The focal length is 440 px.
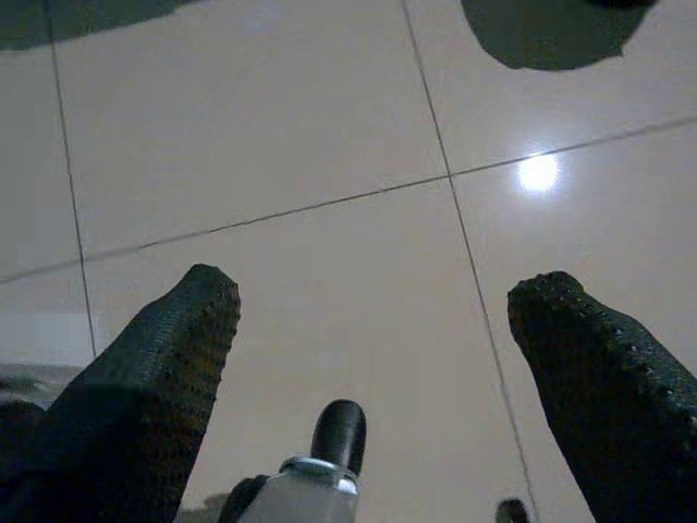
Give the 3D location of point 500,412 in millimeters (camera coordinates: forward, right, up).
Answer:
(615, 213, -220)

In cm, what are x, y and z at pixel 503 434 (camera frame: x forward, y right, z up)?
(60.9, 21.6, -24.8)

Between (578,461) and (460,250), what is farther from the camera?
(460,250)

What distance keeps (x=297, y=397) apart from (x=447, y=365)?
217mm

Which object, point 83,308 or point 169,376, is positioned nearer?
point 169,376

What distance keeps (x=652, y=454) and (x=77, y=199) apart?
2.609 ft

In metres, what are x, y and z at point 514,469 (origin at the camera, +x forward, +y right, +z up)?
(0.601, 0.228, -0.293)

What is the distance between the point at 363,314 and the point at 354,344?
0.045 meters

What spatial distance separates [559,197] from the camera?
676mm

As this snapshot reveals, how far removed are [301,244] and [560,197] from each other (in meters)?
0.405

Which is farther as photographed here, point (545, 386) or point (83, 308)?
point (83, 308)

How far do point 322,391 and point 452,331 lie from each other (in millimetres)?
205

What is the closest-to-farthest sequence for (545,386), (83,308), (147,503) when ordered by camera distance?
1. (147,503)
2. (545,386)
3. (83,308)

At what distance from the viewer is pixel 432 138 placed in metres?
0.689

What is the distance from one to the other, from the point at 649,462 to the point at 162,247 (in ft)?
2.247

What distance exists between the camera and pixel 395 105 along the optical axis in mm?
703

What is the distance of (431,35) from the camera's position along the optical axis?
725 mm

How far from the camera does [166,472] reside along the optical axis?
6.6 centimetres

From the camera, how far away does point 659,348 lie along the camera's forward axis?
2.63 inches

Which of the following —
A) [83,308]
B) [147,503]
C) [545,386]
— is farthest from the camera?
[83,308]

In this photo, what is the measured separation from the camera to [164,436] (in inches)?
2.53

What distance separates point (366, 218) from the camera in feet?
2.183

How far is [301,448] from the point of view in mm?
609
